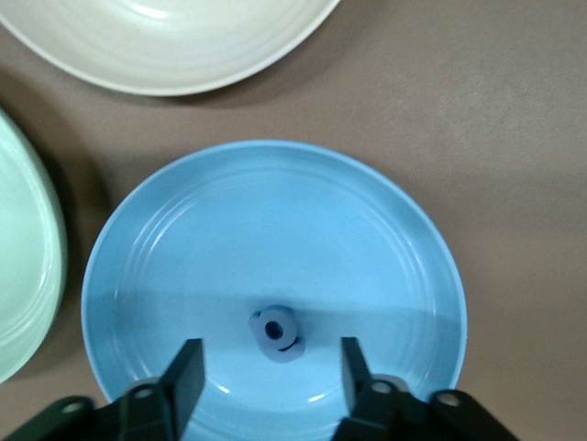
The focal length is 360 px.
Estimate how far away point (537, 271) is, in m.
0.195
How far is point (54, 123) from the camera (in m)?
0.195
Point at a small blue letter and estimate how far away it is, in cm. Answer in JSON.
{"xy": [277, 332], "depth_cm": 20.1}
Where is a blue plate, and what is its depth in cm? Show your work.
Position in the image: (367, 239)
Endpoints: (83, 290), (462, 290)
Span in the image = 462 − 83 = 379 px
True span ≈ 19.3 cm
Distance from the camera = focal length × true span / span in the image = 360 × 19.3 / 379 = 18.3 cm
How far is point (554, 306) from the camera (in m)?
0.199
